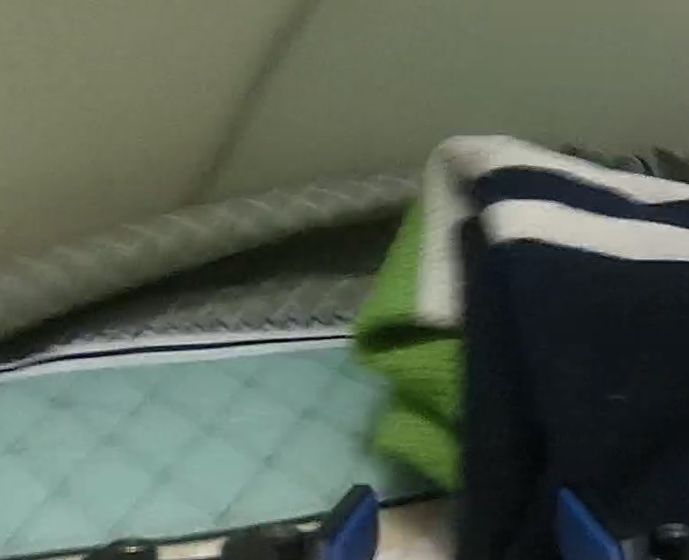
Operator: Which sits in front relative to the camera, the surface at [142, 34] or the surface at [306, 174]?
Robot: The surface at [142, 34] is nearer the lens.
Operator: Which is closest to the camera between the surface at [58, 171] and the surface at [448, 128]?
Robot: The surface at [58, 171].
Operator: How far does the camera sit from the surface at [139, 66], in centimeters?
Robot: Looks like 28.1 cm.
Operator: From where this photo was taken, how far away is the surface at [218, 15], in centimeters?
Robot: Somewhere near 27.9 cm.
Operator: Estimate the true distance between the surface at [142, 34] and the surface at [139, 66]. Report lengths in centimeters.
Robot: The distance is about 1.5 cm.
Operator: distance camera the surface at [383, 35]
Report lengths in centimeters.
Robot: Close to 30.8 cm.
